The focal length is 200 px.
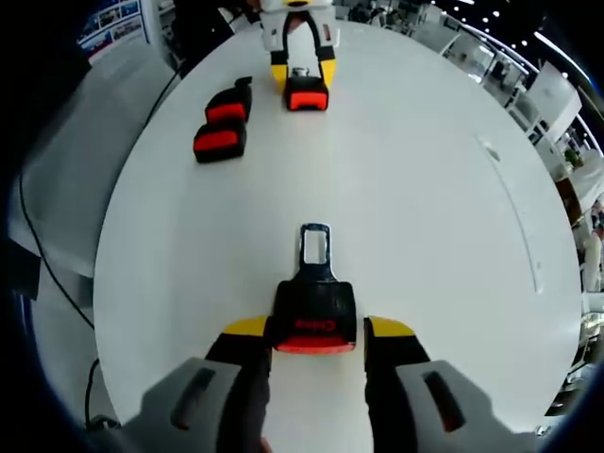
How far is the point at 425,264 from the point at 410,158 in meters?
0.12

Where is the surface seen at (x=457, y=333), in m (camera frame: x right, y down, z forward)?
(0.131, 0.090, 0.122)

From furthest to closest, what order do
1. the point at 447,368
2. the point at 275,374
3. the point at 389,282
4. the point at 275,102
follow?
the point at 275,102
the point at 389,282
the point at 275,374
the point at 447,368

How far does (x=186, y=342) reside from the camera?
11.4cm

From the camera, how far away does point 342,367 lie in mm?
115

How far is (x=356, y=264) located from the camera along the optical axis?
144mm

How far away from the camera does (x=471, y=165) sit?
0.20m

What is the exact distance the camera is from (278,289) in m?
0.12

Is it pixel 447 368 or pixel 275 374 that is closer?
pixel 447 368

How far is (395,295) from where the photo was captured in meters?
0.14

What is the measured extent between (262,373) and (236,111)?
224 millimetres

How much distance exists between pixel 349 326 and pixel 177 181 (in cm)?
19.9

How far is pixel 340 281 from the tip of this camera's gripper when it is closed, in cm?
3.3

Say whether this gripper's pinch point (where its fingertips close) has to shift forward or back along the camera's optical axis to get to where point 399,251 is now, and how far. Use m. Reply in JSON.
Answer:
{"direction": "forward", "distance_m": 0.024}

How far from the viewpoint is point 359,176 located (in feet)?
0.58

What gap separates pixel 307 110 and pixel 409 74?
35.7cm

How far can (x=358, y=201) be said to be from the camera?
0.542ft

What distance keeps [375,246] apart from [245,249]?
0.326ft

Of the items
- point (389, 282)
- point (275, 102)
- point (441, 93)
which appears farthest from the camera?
point (441, 93)

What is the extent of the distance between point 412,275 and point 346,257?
5.8cm

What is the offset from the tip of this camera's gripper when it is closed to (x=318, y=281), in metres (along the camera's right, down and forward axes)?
(0.003, -0.027, 0.008)

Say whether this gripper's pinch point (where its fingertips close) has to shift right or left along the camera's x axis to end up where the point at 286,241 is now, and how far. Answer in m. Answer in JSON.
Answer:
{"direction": "left", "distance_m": 0.020}

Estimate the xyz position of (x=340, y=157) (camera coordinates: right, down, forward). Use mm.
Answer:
(31, -73, 185)

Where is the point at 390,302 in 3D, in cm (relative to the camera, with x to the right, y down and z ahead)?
(6.1, 5.3, 13.4)

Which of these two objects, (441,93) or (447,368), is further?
(441,93)

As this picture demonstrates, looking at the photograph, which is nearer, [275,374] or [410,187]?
[275,374]

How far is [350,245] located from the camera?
0.15 m
